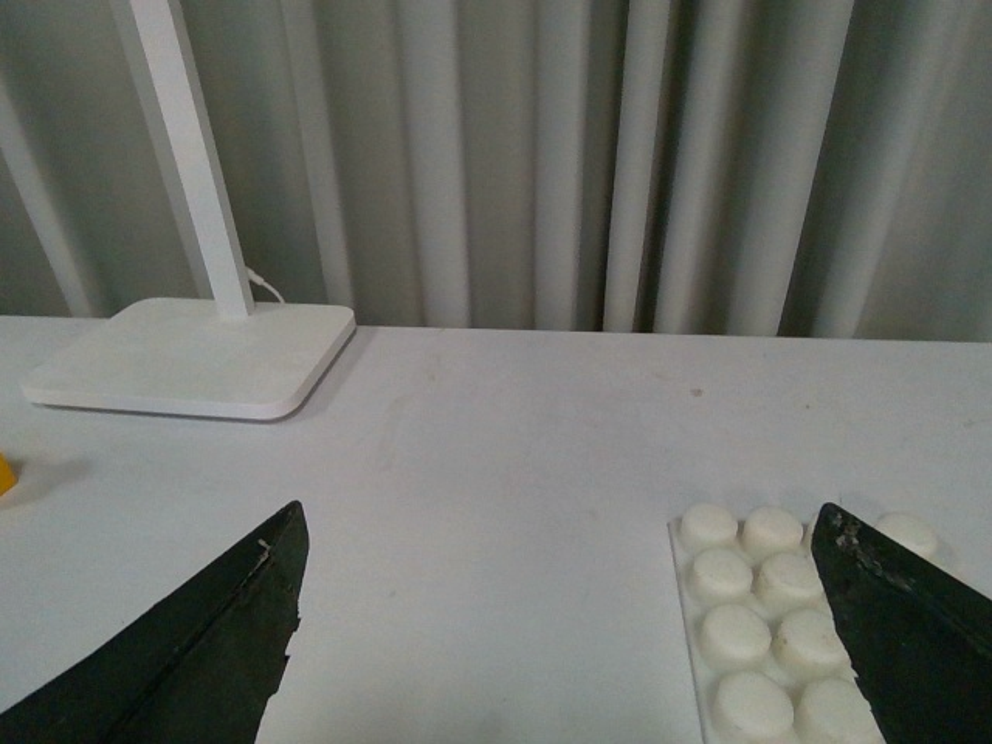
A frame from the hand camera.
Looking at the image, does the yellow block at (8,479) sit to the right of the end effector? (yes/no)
No
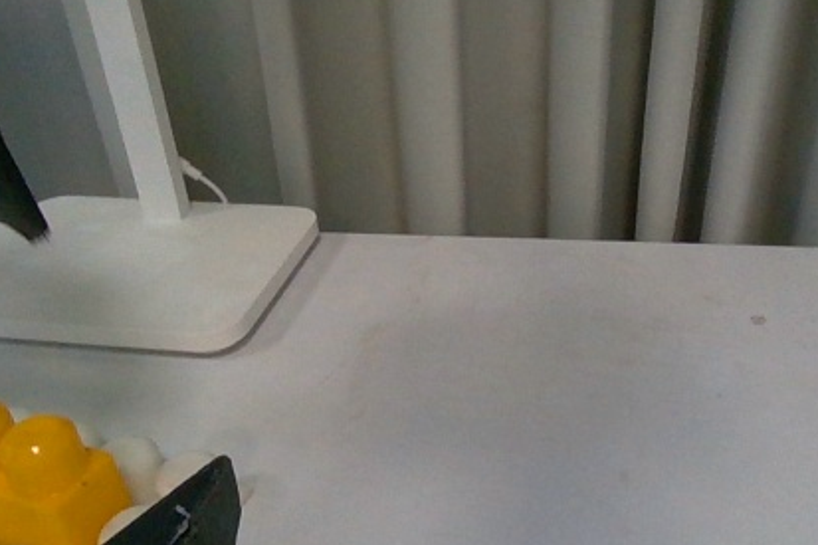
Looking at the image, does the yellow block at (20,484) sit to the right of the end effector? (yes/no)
No
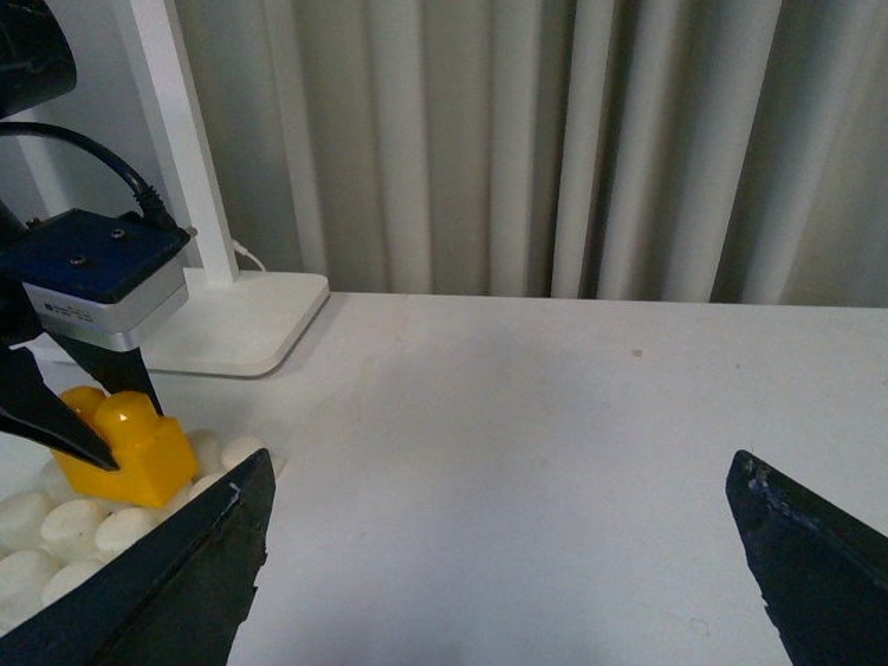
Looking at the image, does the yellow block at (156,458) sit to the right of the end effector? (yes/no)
No
